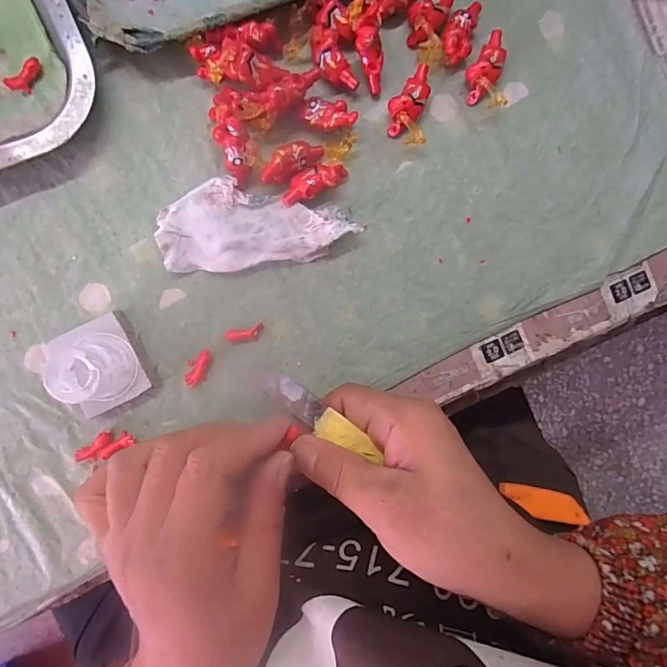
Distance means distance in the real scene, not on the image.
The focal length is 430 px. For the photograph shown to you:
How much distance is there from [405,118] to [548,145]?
98 mm

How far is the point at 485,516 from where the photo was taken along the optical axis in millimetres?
191

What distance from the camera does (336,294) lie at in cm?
26.8

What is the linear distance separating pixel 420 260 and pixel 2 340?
25.3 cm

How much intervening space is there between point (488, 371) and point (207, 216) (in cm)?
19.9

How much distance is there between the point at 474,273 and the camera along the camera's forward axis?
275 mm

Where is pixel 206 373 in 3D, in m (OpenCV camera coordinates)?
(-0.078, 0.025, 0.262)

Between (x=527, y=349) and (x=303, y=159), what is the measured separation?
0.606ft

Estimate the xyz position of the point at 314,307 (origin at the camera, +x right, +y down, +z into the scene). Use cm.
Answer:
(-1.2, -1.6, 26.8)

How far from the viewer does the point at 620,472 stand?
1096 mm

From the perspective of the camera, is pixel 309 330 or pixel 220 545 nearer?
pixel 220 545

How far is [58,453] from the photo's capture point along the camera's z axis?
255 millimetres

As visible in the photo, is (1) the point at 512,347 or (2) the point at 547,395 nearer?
(1) the point at 512,347

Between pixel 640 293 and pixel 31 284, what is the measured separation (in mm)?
381

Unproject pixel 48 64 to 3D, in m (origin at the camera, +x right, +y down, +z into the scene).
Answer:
(-0.160, -0.151, 0.241)

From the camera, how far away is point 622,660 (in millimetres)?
197

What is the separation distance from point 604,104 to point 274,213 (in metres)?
0.224

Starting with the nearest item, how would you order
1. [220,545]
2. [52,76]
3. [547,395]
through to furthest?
1. [220,545]
2. [52,76]
3. [547,395]

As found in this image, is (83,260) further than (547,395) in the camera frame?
No

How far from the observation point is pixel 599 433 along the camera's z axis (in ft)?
3.567

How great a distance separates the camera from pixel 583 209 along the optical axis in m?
0.279

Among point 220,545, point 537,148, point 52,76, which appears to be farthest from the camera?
point 537,148

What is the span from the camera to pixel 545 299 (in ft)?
0.913
